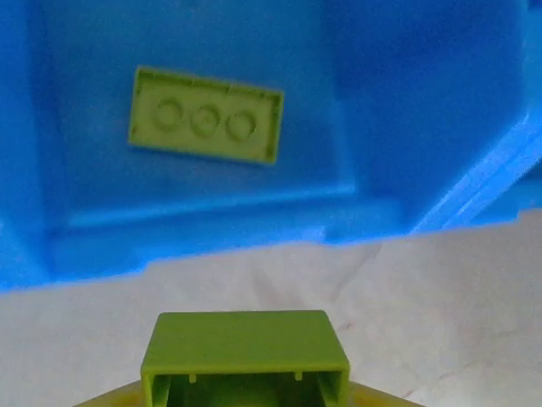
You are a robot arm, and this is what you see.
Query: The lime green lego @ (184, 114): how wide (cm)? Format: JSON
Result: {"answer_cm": 3.3}
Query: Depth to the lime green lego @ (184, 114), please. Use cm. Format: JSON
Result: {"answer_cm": 19.1}
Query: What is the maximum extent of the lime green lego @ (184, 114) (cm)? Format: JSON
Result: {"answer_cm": 6.5}
